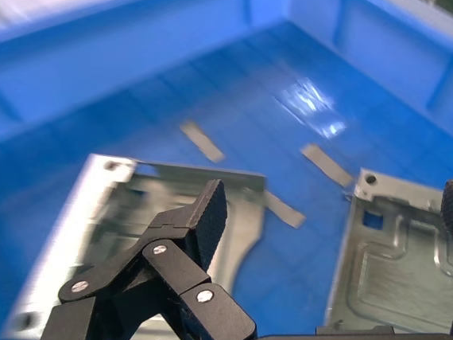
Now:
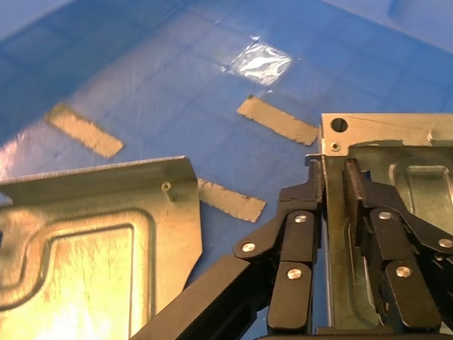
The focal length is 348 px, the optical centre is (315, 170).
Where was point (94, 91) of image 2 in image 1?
[212, 116]
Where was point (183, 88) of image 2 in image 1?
[269, 127]
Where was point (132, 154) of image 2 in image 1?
[227, 162]
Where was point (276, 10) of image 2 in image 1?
[345, 85]
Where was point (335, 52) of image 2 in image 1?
[380, 125]
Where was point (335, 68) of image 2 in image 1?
[376, 137]
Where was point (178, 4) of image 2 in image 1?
[278, 66]
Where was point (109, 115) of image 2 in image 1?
[219, 134]
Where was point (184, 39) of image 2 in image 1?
[277, 93]
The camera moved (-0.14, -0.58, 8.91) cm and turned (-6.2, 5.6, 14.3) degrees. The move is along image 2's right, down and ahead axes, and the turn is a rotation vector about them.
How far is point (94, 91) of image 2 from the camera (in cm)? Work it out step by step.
Same point in image 1: (212, 116)
Lens distortion: small
Corrected for the turn = (212, 116) rotated by (6.2, -5.6, -14.3) degrees = (156, 108)
Shift in x = 156 - 94 = 62 px
Pixels from centre = 156 - 315 = -159 px
Depth = (focal length × move right - pixels from centre × move ahead) / shift = (348 × (-0.14) - (-159) × 8.91) / 62 = (-48.72 - (-1416.69)) / 62 = 1367.97 / 62 = 22.1 cm
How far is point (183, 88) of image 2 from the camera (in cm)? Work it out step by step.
Same point in image 1: (269, 127)
Lens distortion: small
Corrected for the turn = (269, 127) rotated by (6.2, -5.6, -14.3) degrees = (219, 105)
Shift in x = 219 - 183 = 36 px
Pixels from centre = 219 - 315 = -96 px
Depth = (focal length × move right - pixels from centre × move ahead) / shift = (348 × (-0.14) - (-96) × 8.91) / 36 = (-48.72 - (-855.36)) / 36 = 806.64 / 36 = 22.4 cm
